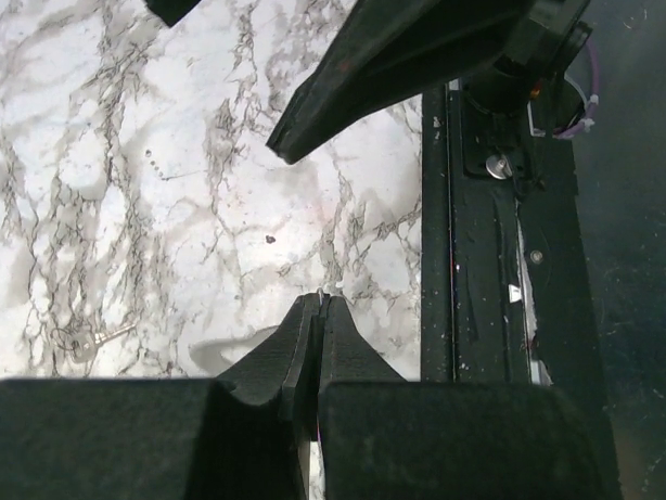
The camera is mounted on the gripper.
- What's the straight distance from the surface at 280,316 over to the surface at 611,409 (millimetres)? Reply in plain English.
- A straight line from the surface at 280,316 to the surface at 611,409 would be 285 millimetres long.
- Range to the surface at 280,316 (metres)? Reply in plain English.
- From the lens, the surface at 280,316 is about 0.367 metres away.
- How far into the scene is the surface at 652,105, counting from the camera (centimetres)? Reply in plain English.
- The estimated depth of the surface at 652,105 from the camera is 45.9 centimetres.
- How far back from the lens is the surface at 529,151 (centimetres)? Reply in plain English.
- The range from the camera to the surface at 529,151 is 42.9 centimetres.
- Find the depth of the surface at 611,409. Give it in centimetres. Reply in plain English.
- Along the camera's viewing axis, the surface at 611,409 is 34.0 centimetres out.
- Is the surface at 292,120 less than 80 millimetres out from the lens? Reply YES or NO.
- NO.
